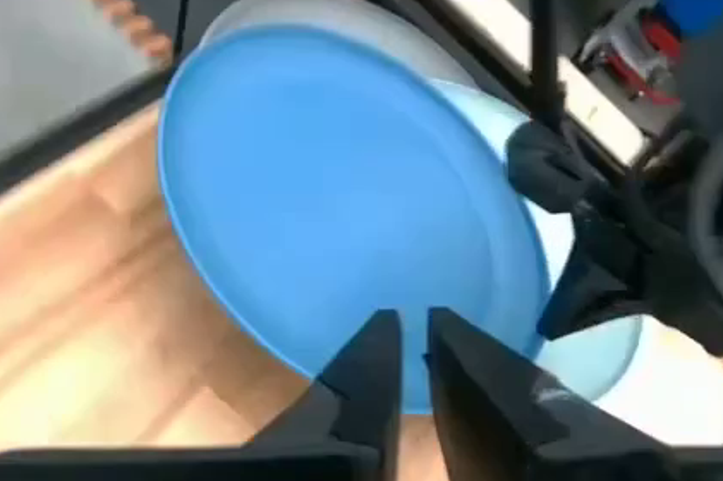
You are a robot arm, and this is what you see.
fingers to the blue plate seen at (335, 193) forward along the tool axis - 22.0 cm
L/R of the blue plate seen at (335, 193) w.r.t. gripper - left
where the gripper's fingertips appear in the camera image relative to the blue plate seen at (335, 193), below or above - below
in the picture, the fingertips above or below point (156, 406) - above
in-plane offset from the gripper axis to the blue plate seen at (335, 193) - left: 2.2 cm / down: 3.9 cm
